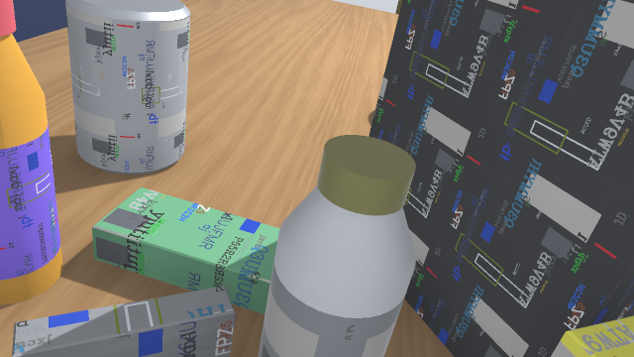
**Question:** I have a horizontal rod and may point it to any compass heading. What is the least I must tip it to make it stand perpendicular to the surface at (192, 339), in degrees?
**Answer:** approximately 0°

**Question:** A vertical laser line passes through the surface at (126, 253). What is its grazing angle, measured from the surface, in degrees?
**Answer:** approximately 0°

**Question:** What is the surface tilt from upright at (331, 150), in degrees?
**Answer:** approximately 89°

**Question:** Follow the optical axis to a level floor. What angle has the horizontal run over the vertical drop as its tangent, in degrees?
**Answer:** approximately 61°

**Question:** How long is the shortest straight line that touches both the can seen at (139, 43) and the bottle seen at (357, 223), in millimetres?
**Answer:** approximately 168 millimeters

